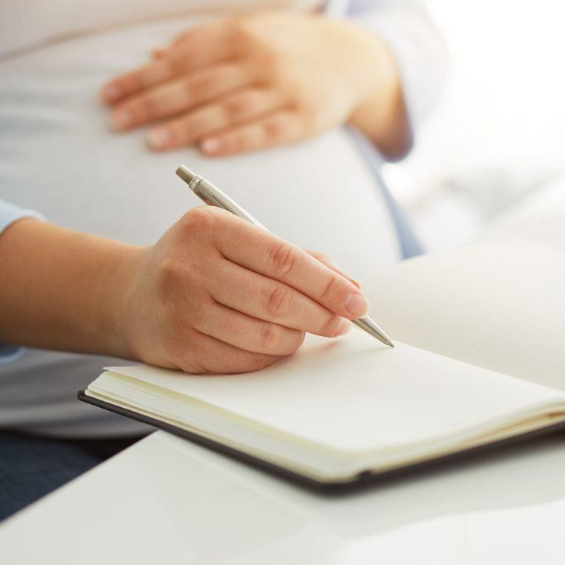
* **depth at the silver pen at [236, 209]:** 61.4 cm
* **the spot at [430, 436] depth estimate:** 48.7 cm
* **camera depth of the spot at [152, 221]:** 75.2 cm
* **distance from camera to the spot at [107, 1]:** 83.1 cm
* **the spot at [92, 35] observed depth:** 84.8 cm
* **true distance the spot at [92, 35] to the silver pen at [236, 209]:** 29.1 cm
